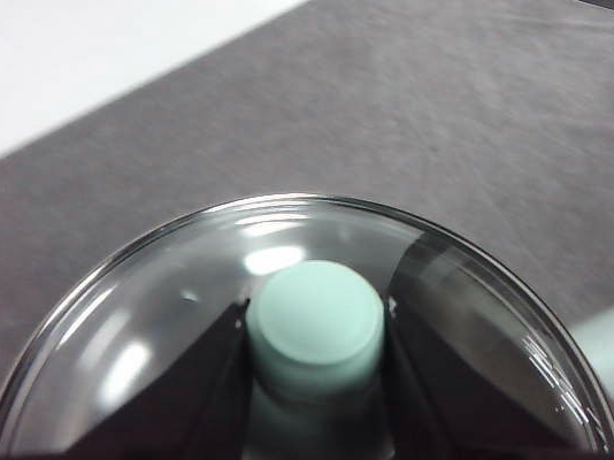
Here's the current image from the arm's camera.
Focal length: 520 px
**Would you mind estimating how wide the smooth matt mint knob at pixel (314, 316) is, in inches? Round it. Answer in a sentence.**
From the image, the width of the smooth matt mint knob at pixel (314, 316) is estimated at 1 inch.

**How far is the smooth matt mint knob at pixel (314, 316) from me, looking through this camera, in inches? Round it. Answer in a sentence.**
The depth of the smooth matt mint knob at pixel (314, 316) is 4 inches.

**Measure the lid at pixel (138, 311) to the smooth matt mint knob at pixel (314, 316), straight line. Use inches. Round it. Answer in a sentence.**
A string stretched from the lid at pixel (138, 311) to the smooth matt mint knob at pixel (314, 316) would measure 3 inches.

